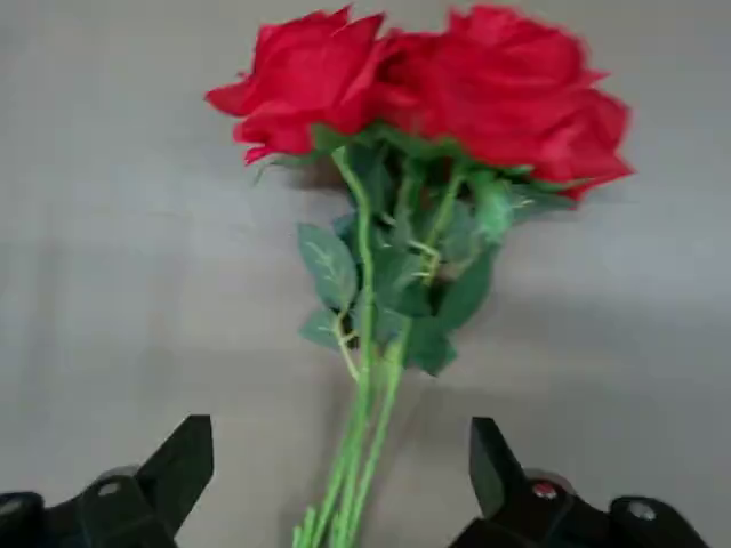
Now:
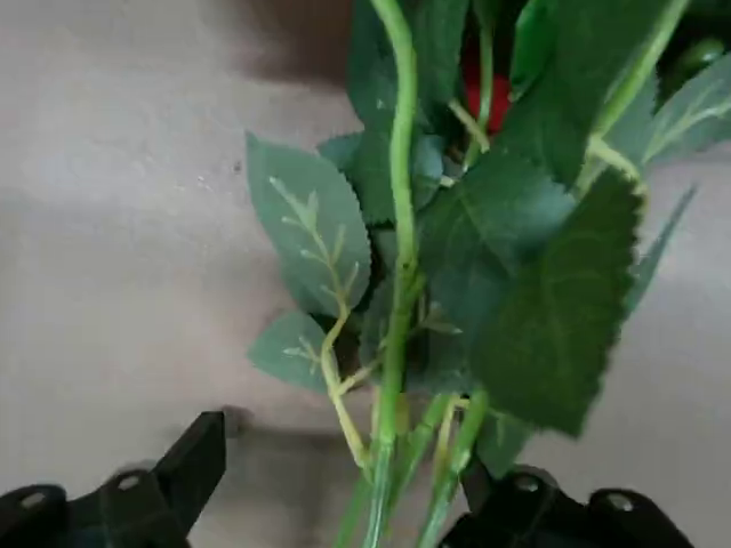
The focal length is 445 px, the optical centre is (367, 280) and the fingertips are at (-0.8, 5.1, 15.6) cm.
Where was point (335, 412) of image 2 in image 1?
[341, 358]
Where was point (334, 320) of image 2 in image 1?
[340, 309]
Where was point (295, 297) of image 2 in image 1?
[321, 299]
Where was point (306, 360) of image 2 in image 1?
[328, 331]
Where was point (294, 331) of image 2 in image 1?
[322, 317]
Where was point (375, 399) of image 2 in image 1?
[359, 348]
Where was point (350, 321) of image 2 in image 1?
[348, 309]
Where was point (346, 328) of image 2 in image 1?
[347, 312]
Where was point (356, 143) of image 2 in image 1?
[349, 222]
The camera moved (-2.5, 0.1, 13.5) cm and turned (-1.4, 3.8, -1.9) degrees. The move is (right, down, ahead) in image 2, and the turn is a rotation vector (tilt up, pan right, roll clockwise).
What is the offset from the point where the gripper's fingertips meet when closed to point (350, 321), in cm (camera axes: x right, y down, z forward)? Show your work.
Match in image 1: (348, 309)
Lens distortion: small
Without the rotation = (348, 309) rotated by (1.4, -3.8, 1.9) degrees = (318, 297)
Parallax in x = 318 - 350 = -32 px
Pixels from centre = 318 - 367 = -49 px
Depth = (focal length * move right - pixels from centre * move ahead) / parallax = (445 * (-2.5) - (-49) * 13.5) / (-32) = (-1112.5 - (-661.5)) / (-32) = -451 / (-32) = 14.1 cm
Right of the camera = (x - centre x) * depth / focal length = (350 - 367) * 14.1 / 445 = -0.5 cm
Down from the camera = (y - centre y) * depth / focal length = (321 - 280) * 14.1 / 445 = 1.3 cm
From the fingertips = (right, down, depth) - fingertips = (-0.5, 1.3, 14.1) - (-0.8, 5.1, 15.6) = (0.3, -3.8, -1.5) cm
If I closed now, would that point be between the fingertips? no
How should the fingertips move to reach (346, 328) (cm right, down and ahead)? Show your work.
Match in image 1: (347, 312)
Lens distortion: small
Without the rotation = (347, 312) rotated by (1.4, -3.8, 1.9) degrees = (316, 300)
Parallax in x = 316 - 346 = -30 px
Pixels from centre = 316 - 367 = -51 px
Depth = (focal length * move right - pixels from centre * move ahead) / parallax = (445 * (-2.5) - (-51) * 13.5) / (-30) = (-1112.5 - (-688.5)) / (-30) = -424 / (-30) = 14.1 cm
Right of the camera = (x - centre x) * depth / focal length = (346 - 367) * 14.1 / 445 = -0.7 cm
Down from the camera = (y - centre y) * depth / focal length = (328 - 280) * 14.1 / 445 = 1.5 cm
From the fingertips = (right, down, depth) - fingertips = (-0.7, 1.5, 14.1) - (-0.8, 5.1, 15.6) = (0.1, -3.6, -1.5) cm
If I closed now, would that point be between the fingertips? no
